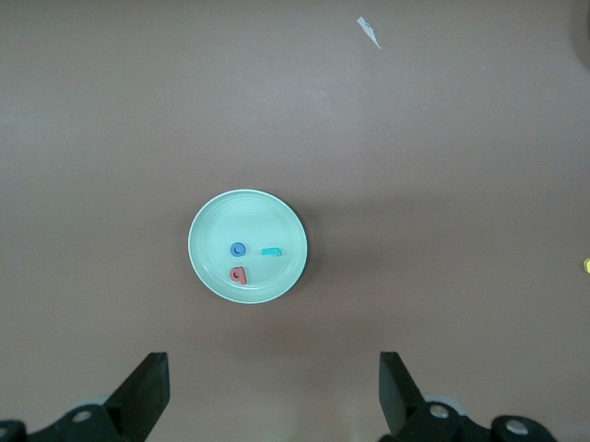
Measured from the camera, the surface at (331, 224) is 60.5 cm away.
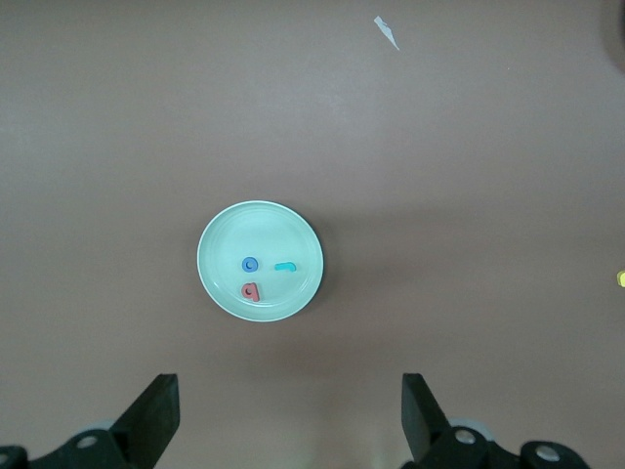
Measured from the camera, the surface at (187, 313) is 64.5 cm away.
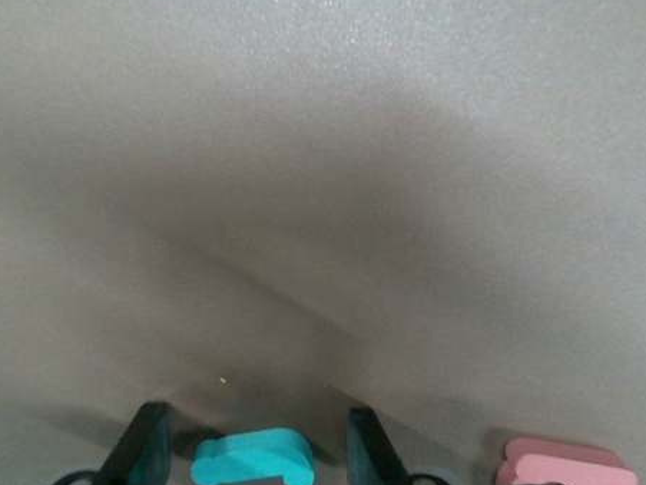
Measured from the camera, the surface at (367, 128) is 13.3 cm away.
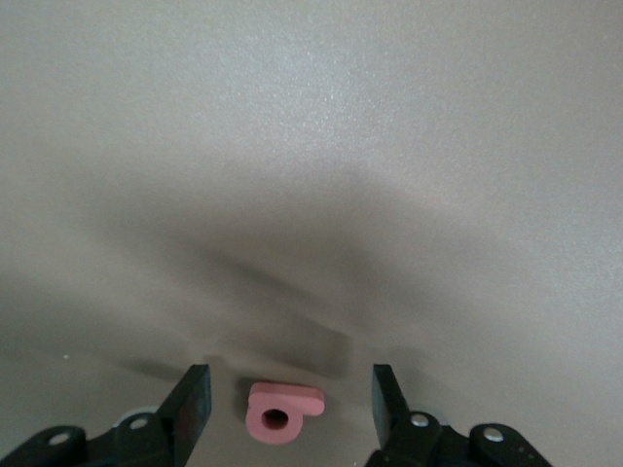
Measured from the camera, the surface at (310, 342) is 16.3 cm away.
